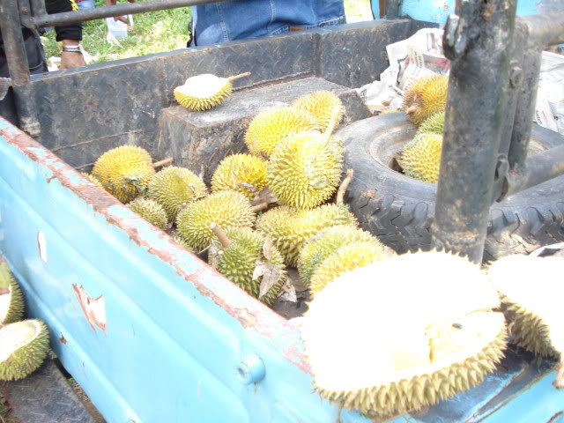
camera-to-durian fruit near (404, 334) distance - 1.13 m.
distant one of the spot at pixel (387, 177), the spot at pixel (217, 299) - The spot at pixel (387, 177).
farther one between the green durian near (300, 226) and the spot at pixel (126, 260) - The green durian near (300, 226).
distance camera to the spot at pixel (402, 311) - 1.16 m.
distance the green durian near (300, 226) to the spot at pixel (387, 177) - 0.20 m.
